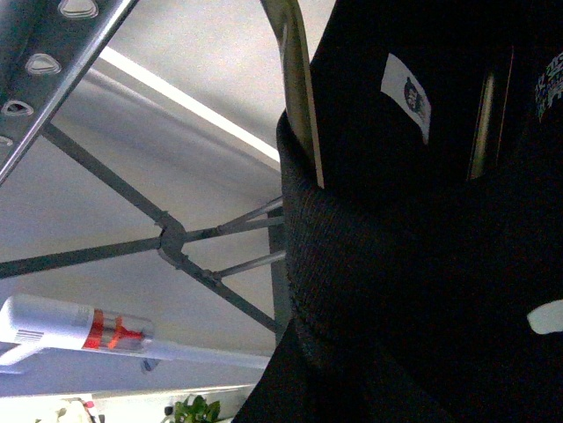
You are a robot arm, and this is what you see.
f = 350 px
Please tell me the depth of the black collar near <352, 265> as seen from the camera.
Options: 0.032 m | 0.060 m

0.060 m

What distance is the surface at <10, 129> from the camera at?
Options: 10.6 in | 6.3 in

10.6 in

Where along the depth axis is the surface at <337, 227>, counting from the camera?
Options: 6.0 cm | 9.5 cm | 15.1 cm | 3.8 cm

6.0 cm

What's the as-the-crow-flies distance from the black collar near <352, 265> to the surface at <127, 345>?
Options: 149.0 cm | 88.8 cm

88.8 cm

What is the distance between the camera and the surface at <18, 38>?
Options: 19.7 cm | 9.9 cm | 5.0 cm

19.7 cm

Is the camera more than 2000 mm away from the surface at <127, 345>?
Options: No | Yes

No

